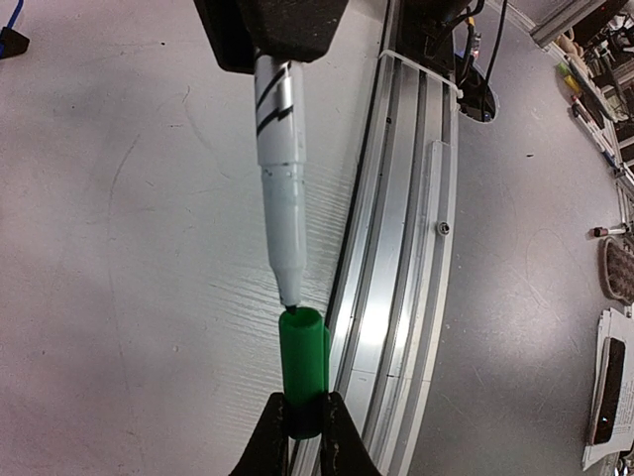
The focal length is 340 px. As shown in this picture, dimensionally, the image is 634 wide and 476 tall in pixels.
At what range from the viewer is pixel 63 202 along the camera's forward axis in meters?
0.191

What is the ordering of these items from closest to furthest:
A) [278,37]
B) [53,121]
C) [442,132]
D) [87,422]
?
[278,37] → [87,422] → [53,121] → [442,132]

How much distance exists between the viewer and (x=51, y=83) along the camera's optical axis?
0.663ft

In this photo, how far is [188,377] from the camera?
7.62 inches

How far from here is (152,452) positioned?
0.565 ft

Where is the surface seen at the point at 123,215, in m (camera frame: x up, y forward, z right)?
(0.011, 0.204, -0.124)

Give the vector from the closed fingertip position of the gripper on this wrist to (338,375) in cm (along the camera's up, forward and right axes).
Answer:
(-4.5, 12.1, 2.0)

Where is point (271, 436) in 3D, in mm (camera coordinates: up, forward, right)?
(-47, 68, -8)

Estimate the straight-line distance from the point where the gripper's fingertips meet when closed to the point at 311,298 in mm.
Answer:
138

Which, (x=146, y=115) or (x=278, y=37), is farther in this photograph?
(x=146, y=115)

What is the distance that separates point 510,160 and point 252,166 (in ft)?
0.929

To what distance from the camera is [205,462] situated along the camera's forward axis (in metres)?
0.181

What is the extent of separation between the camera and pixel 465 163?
297mm

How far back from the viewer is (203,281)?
212 mm

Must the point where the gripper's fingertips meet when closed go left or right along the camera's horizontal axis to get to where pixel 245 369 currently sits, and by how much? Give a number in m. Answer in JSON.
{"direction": "left", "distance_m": 0.042}

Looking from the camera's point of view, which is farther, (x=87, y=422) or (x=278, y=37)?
(x=87, y=422)

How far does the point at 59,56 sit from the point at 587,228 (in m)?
0.647

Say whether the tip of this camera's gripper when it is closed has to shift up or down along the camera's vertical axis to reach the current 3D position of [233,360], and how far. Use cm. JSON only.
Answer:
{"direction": "down", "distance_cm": 3.2}

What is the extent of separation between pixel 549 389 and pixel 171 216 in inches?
15.88

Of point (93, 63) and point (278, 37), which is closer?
point (278, 37)

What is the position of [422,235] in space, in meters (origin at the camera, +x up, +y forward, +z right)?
(-0.003, 0.258, 0.091)

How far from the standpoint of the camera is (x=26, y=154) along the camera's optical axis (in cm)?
18.6

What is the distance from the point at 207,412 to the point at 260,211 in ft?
0.464

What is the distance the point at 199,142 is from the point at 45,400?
0.215m

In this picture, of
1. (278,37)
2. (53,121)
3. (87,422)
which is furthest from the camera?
(53,121)

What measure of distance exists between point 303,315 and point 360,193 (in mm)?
187

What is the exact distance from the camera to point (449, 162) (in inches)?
11.28
